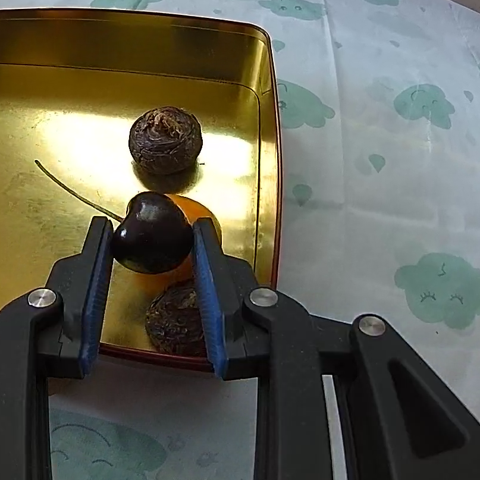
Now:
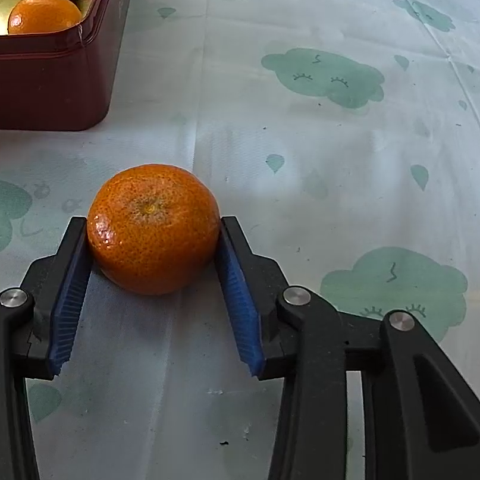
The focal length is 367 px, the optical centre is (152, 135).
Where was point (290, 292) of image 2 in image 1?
on the gripper
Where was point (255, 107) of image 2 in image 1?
hidden
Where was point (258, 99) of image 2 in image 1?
hidden
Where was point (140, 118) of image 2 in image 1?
hidden
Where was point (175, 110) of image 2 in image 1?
hidden
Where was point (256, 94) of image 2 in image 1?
hidden
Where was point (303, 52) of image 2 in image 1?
[432, 257]
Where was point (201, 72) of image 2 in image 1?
[339, 298]
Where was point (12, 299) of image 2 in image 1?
on the gripper
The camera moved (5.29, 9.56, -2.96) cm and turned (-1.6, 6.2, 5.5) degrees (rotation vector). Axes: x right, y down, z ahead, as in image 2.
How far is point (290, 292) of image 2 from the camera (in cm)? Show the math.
In image 1: it moves with the camera, so can't triangulate
Depth ≈ 7.6 cm
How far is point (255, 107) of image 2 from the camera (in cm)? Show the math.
In image 1: hidden, so can't triangulate
Depth ≈ 16.8 cm
